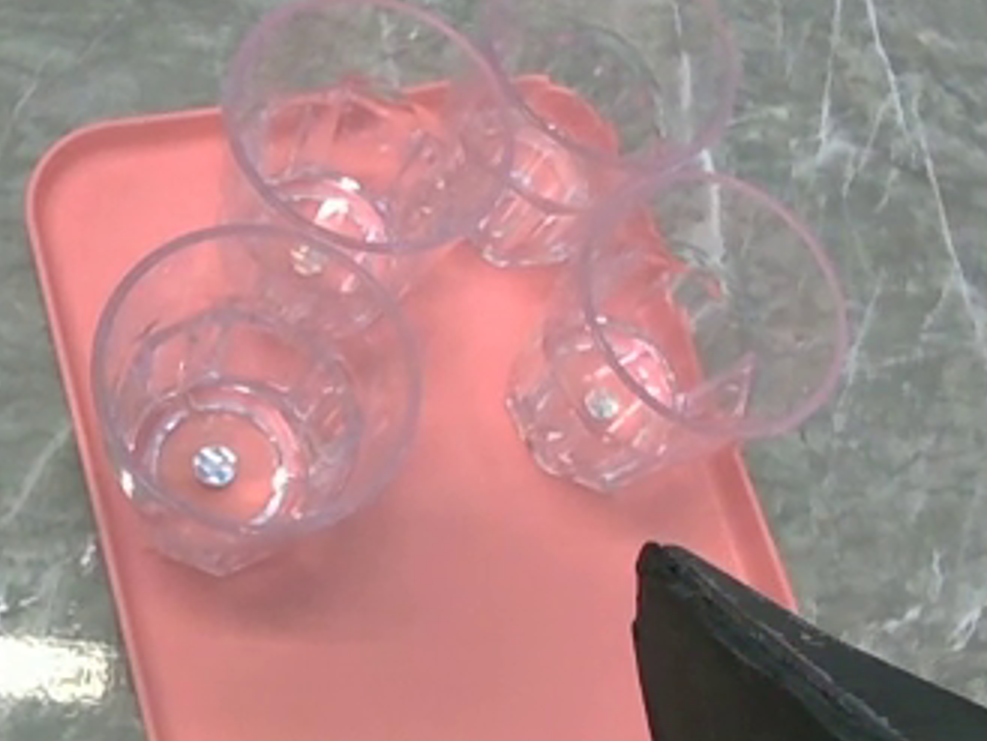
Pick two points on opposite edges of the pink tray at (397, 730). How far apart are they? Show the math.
Physical span ~ 22.0 cm
Edges: (124, 629), (749, 482)
Span in the image = sqrt((749 - 124)**2 + (629 - 482)**2) = 642 px
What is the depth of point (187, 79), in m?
0.425
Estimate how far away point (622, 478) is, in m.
0.396
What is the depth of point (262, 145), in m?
0.409
